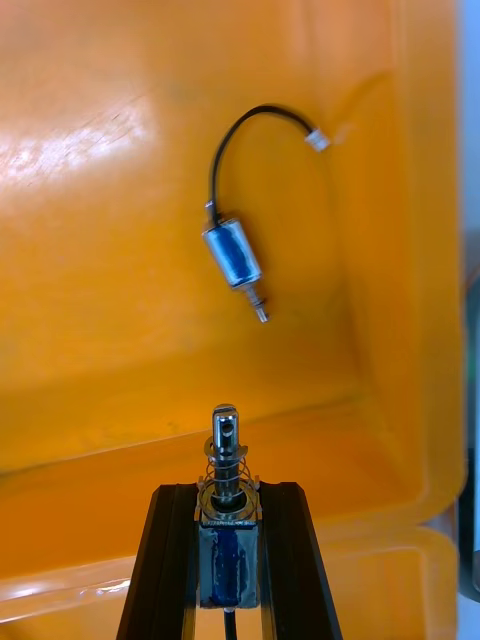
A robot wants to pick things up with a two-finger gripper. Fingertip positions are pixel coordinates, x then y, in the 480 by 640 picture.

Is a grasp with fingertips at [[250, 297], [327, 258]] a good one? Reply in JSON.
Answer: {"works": false, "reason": "slips"}

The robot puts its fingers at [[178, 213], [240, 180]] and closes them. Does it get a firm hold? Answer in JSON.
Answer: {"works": false, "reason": "slips"}

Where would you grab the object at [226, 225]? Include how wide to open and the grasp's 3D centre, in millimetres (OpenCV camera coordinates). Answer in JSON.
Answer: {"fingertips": [[201, 276], [275, 240]], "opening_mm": 37, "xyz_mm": [3, -24, 180]}

